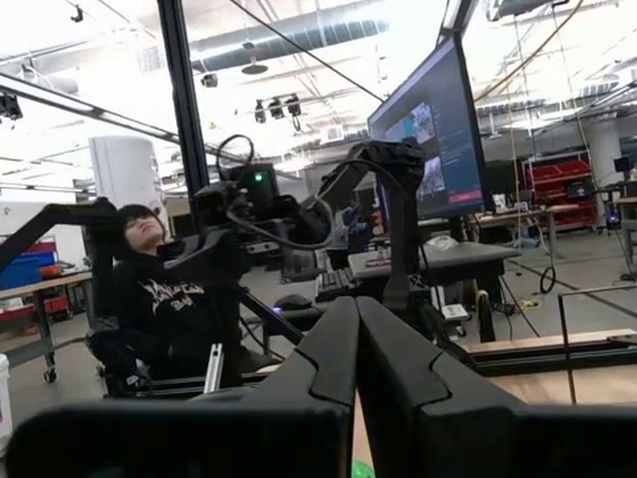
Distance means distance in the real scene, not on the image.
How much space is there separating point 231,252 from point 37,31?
393.3 centimetres

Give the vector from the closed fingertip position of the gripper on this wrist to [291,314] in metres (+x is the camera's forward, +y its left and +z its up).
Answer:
(1.099, 0.086, -0.190)

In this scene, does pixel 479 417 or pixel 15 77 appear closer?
pixel 479 417

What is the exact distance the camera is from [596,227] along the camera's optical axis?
5.03 metres

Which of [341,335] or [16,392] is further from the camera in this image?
[16,392]

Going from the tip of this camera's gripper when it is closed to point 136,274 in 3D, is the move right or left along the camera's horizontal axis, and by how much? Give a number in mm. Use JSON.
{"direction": "left", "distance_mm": 388}

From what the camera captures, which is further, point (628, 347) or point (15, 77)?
point (15, 77)

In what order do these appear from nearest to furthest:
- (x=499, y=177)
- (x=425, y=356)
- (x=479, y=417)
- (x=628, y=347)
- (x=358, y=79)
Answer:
(x=479, y=417) → (x=425, y=356) → (x=628, y=347) → (x=358, y=79) → (x=499, y=177)

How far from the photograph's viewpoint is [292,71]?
4.66 m

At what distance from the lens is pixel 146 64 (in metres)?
3.91

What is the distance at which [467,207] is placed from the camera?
3.527 feet

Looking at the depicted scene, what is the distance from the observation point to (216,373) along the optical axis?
0.78 m

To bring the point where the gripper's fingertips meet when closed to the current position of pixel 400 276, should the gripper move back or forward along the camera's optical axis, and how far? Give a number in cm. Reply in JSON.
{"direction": "forward", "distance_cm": 63.8}

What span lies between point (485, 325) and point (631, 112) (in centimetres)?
478.5

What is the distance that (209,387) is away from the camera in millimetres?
763

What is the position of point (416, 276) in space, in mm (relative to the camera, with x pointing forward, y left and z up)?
(750, -168, -65)

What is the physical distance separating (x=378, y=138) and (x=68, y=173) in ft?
13.62

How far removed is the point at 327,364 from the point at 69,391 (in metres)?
4.10

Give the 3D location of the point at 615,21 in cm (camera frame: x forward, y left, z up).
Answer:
(449.7, -307.5, 224.9)

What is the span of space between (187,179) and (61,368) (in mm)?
4045

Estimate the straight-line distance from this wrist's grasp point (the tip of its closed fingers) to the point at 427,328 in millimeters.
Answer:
675

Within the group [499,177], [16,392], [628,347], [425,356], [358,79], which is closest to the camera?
[425,356]

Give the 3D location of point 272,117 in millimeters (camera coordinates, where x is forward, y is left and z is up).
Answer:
(4912, 517, 1371)

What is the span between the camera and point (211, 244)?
0.48m

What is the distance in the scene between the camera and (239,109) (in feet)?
15.96

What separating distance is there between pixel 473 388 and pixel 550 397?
678mm

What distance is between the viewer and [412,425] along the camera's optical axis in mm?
62
